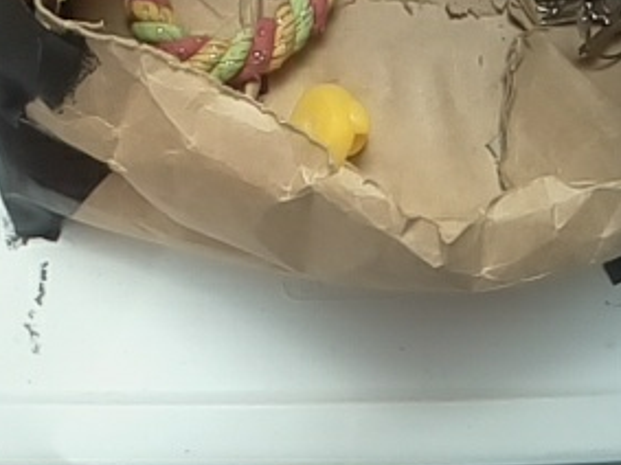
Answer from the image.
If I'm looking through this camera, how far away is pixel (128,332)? 10.7 in
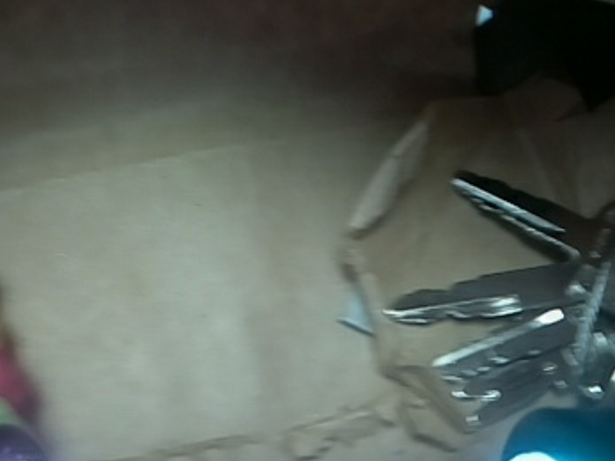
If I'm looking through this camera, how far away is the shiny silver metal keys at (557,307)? 5.0 in
